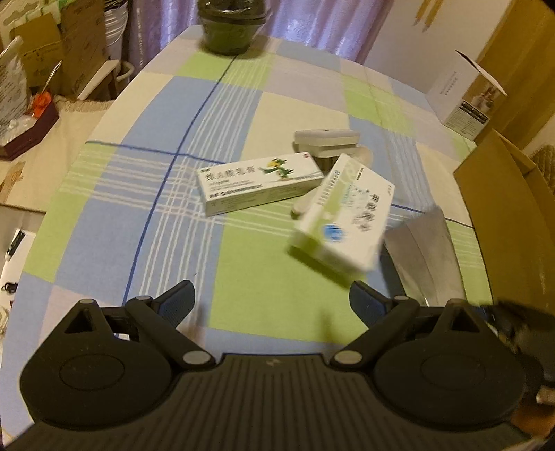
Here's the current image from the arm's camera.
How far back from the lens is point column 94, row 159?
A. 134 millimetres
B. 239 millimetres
B

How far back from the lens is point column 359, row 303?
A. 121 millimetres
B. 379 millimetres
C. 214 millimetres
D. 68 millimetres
A

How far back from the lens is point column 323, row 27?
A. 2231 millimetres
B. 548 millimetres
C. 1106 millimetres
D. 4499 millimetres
C

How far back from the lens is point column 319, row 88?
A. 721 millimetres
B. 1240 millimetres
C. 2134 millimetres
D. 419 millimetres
D

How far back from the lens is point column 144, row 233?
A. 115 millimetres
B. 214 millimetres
B

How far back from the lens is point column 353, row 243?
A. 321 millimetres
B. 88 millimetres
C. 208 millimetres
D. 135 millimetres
C

